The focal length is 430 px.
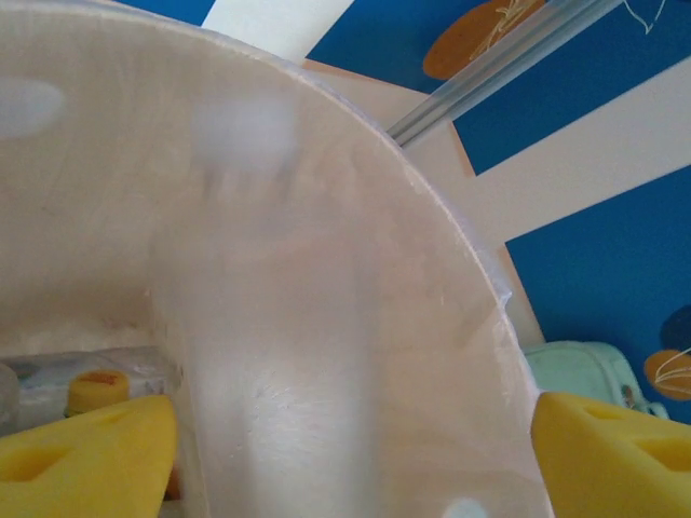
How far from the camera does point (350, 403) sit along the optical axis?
262mm

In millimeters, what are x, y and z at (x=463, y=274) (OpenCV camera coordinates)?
(58, 8, 210)

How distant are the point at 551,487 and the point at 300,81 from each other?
0.506 feet

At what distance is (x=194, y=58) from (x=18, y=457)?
0.415 ft

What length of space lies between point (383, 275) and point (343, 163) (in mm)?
65

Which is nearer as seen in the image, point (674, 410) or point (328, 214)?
point (328, 214)

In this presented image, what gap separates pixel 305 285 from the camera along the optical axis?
0.849 ft

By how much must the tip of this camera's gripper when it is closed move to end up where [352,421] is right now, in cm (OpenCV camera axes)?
(0.2, 6.6, 16.8)

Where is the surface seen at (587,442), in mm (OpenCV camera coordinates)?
(42, 32, 73)

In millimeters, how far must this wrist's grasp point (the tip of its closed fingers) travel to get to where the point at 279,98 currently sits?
129

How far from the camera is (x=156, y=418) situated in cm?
8.6

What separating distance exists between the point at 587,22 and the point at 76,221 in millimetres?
602

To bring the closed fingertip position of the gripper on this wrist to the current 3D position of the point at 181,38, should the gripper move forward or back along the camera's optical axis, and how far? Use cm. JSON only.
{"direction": "forward", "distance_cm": 4.3}

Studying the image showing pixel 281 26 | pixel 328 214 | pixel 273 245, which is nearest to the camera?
pixel 328 214

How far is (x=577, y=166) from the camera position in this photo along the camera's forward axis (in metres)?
0.557

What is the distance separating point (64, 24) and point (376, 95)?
52.3 centimetres

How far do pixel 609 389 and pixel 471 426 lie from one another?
0.337 m

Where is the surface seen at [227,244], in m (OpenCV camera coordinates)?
(-0.072, -0.008, 0.256)

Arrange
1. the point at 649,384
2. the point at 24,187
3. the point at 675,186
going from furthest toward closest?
the point at 649,384, the point at 675,186, the point at 24,187

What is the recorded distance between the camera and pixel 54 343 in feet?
1.013

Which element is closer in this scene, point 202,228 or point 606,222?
point 202,228

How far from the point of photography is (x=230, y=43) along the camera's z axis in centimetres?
14.8

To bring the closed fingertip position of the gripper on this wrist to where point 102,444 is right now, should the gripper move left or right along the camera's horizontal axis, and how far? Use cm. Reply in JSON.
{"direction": "left", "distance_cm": 4.2}

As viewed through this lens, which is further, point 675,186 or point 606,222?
point 606,222

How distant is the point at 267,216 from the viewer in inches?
9.22

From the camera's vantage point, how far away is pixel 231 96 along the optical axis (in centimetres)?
16.5

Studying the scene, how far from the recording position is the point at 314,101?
0.175m
